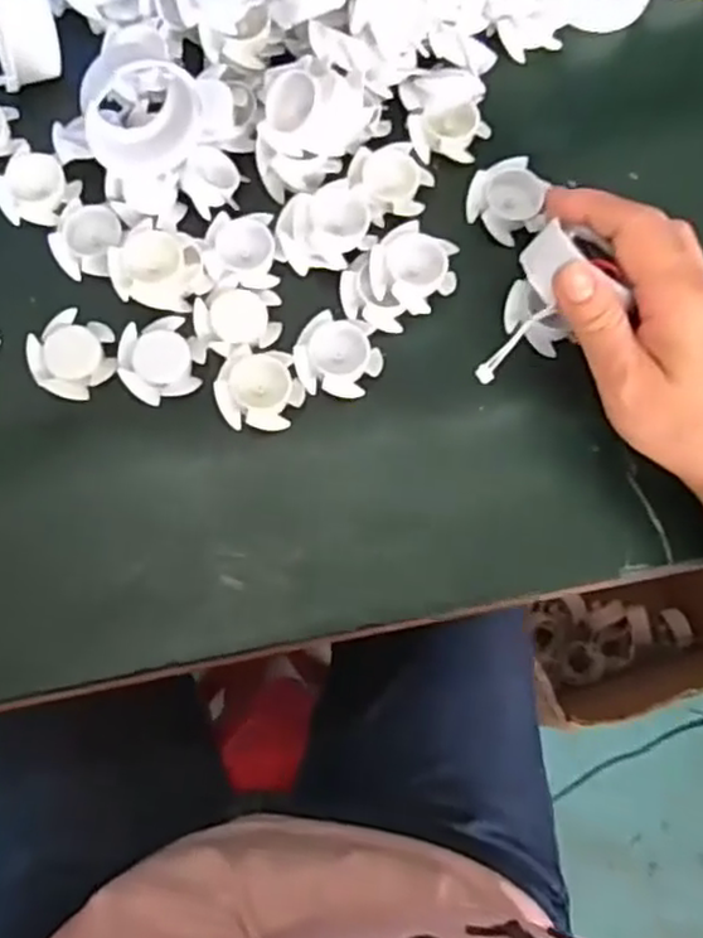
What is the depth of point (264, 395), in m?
0.37
